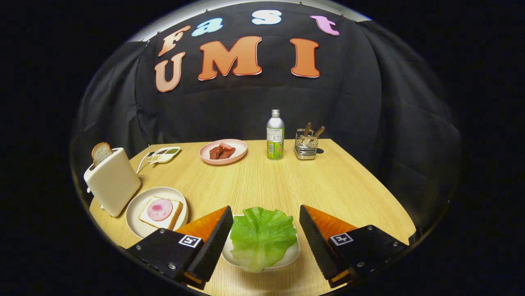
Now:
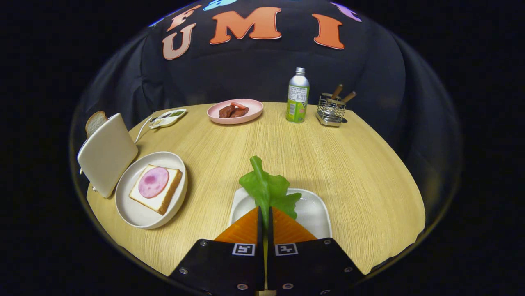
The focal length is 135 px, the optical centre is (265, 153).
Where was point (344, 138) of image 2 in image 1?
[318, 169]
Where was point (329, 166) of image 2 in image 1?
[301, 196]
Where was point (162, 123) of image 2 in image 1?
[159, 159]
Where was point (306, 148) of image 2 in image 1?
[282, 182]
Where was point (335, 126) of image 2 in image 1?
[311, 159]
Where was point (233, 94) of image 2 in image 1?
[221, 130]
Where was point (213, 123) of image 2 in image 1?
[204, 163]
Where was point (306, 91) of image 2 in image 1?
[281, 132]
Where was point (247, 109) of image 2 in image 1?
[233, 149]
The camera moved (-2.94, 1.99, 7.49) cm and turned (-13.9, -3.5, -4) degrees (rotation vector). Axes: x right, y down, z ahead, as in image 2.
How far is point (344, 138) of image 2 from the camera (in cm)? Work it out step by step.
Match in image 1: (318, 169)
Lens distortion: too large to triangulate
Depth ≈ 34.9 cm
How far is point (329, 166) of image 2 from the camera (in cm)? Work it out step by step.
Match in image 1: (301, 196)
Lens distortion: too large to triangulate
Depth ≈ 25.9 cm
